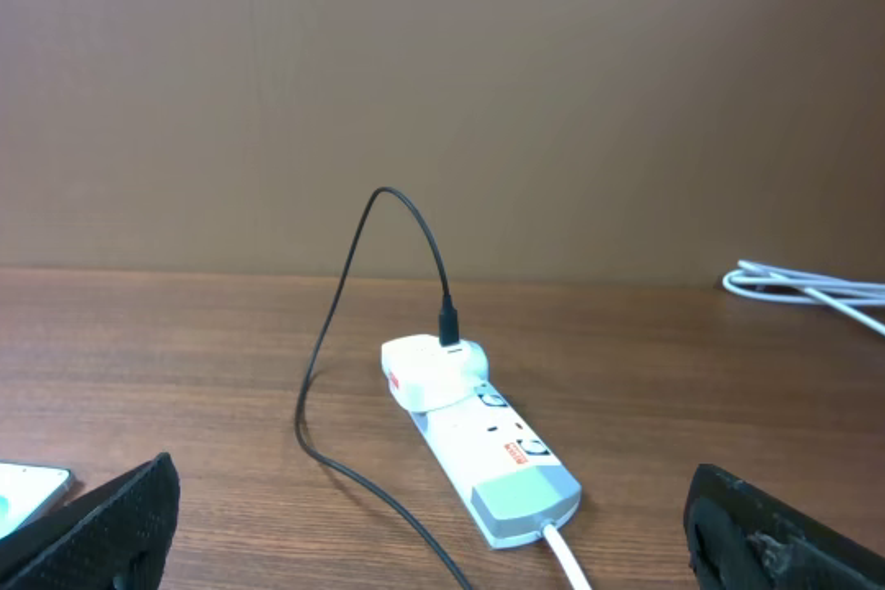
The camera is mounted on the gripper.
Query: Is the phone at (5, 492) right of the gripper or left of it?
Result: Left
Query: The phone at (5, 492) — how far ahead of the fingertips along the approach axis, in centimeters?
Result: 17.0 centimeters
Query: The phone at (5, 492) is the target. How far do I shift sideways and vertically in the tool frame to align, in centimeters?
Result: Left 26.4 centimeters; down 17.5 centimeters
